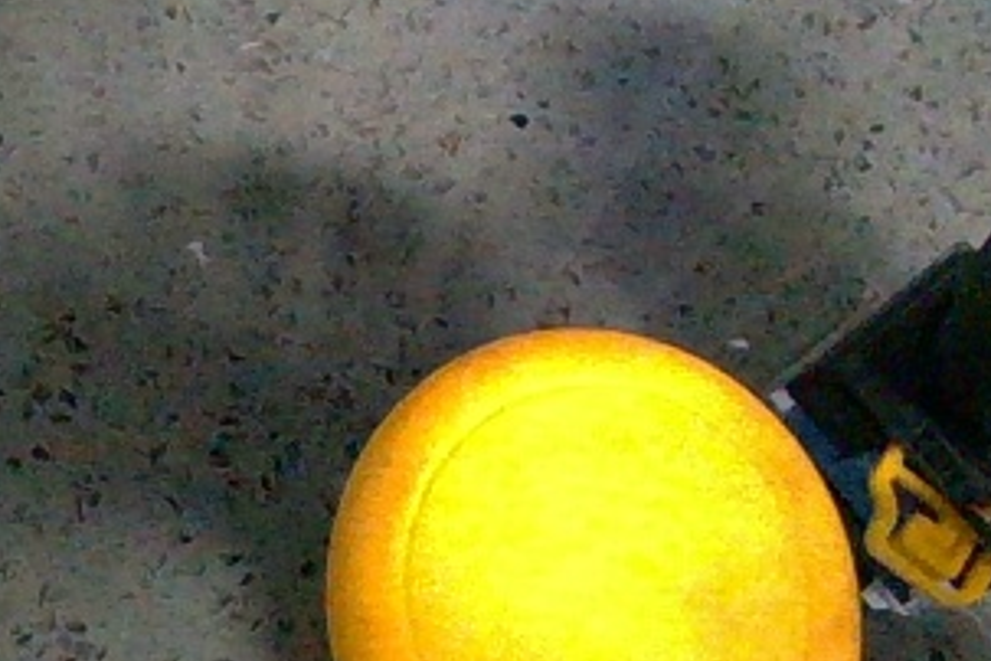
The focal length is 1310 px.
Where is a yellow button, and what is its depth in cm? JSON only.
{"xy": [593, 587], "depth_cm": 8.6}
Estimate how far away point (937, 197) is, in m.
0.182
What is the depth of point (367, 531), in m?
0.088
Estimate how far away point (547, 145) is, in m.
0.182
